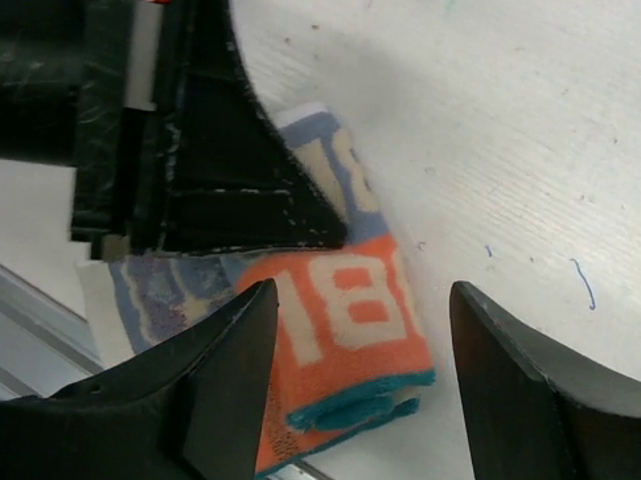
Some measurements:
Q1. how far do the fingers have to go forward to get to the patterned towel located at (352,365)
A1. around 0.8 centimeters

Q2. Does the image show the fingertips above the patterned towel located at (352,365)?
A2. yes

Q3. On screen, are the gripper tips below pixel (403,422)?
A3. no

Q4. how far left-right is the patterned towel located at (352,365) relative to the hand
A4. 0.5 centimeters to the left

